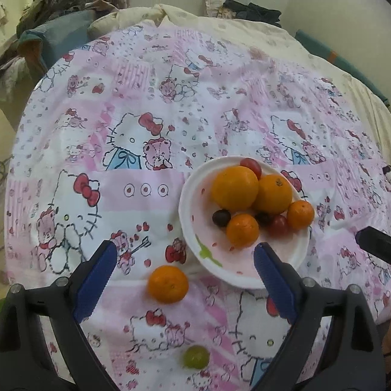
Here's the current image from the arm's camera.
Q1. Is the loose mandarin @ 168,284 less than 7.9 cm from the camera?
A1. No

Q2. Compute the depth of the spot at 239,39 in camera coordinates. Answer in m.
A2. 0.674 m

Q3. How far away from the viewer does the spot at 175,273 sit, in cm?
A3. 18.2 cm

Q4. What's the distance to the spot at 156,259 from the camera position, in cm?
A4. 21.0 cm

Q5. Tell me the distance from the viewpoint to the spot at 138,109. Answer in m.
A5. 0.313 m

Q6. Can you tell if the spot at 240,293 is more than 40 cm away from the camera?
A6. No

